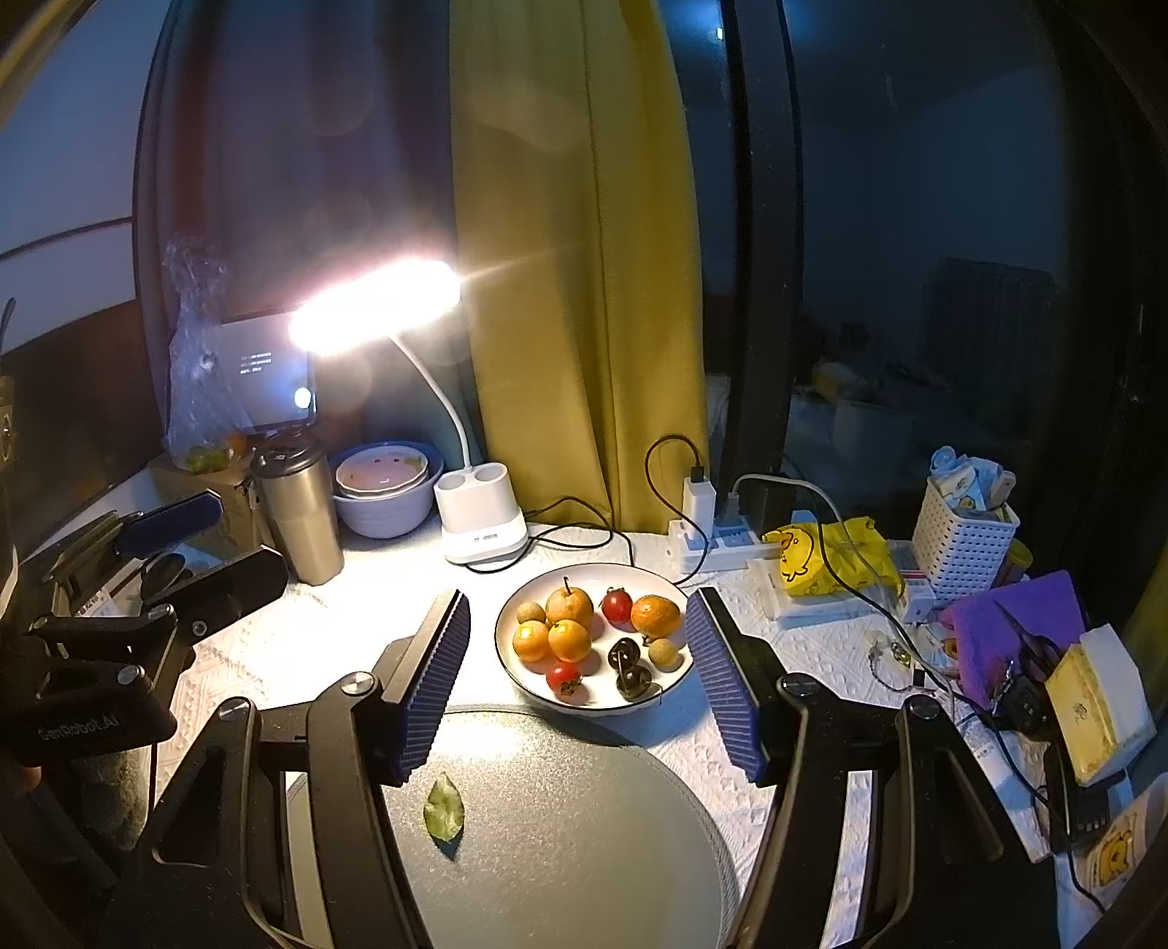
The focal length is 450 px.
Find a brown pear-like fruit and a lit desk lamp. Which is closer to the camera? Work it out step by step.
Brown pear-like fruit: at (568, 603), depth: about 37.7 cm
Lit desk lamp: at (377, 301), depth: about 30.7 cm
Comparison: 30.7 < 37.7
Answer: lit desk lamp
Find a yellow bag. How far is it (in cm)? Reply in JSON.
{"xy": [833, 558], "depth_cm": 37.0}
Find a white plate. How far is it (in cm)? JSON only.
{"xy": [596, 689], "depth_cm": 33.3}
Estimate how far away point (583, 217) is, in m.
0.37
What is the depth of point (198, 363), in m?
0.42
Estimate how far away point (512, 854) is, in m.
0.21
